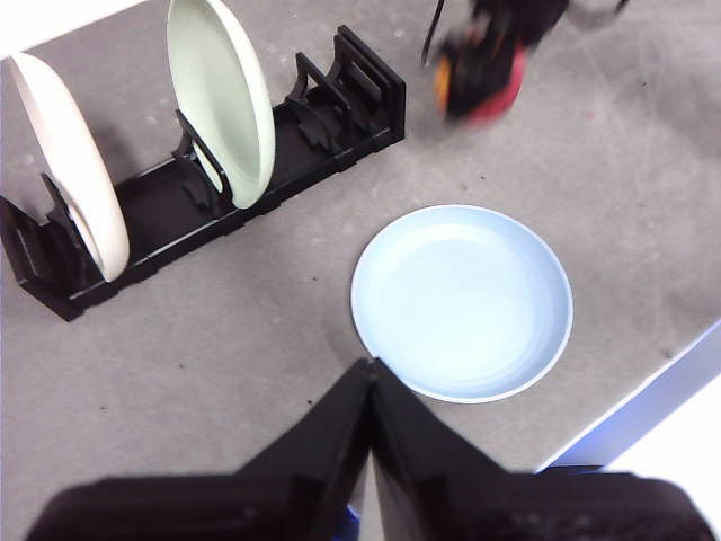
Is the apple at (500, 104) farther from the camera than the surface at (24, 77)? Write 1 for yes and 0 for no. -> 1
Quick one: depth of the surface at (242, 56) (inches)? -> 15.4 in
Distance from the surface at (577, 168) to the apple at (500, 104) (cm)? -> 13.4 cm
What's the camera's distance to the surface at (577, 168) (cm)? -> 55.9 cm
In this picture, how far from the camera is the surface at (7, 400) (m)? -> 0.459 m
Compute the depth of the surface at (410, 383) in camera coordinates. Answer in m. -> 0.437 m
